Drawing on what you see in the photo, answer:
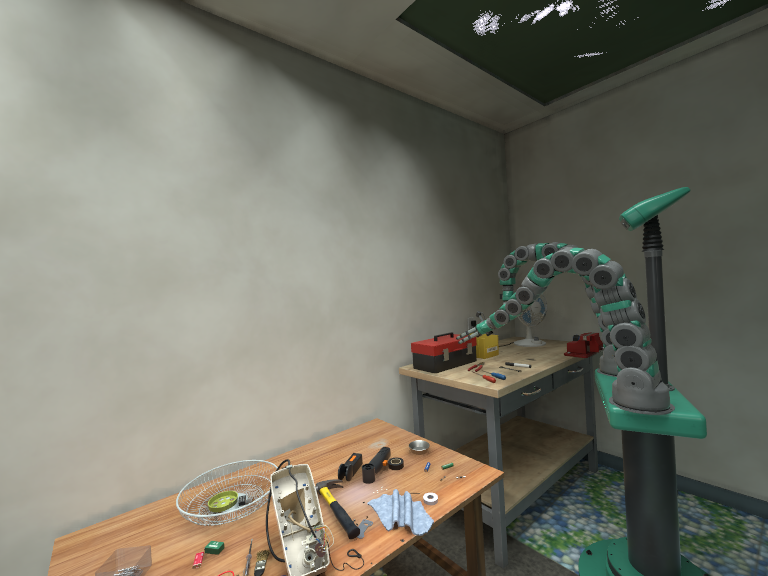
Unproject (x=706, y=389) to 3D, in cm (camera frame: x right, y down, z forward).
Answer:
(182.2, 57.3, 194.4)

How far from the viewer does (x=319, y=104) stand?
1733mm

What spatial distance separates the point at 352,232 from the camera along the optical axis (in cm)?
183.7

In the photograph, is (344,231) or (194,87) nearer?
(194,87)

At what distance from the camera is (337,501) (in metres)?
1.155

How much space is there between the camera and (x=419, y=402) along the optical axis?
196.6 centimetres

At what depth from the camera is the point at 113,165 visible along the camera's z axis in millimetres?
1205

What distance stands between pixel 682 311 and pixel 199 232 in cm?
258.0

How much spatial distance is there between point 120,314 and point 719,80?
3.032m

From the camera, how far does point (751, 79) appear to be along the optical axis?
1747 mm

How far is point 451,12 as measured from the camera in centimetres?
152.4

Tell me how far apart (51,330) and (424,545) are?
64.26 inches

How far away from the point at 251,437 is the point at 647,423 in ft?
4.901

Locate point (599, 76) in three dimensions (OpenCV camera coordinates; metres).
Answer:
(1.314, -1.290, 2.099)

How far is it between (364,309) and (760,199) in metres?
2.098

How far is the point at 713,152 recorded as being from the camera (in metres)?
1.869

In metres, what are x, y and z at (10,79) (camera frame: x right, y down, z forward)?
(-1.143, -0.638, 1.054)

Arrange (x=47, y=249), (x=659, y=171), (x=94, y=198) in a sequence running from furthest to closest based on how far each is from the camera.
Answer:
1. (x=659, y=171)
2. (x=94, y=198)
3. (x=47, y=249)

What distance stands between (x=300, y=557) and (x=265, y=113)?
65.24 inches

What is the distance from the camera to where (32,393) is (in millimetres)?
1063

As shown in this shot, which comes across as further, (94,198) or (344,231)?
(344,231)

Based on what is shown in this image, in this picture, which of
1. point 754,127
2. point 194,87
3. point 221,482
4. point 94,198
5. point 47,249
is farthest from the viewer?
point 754,127
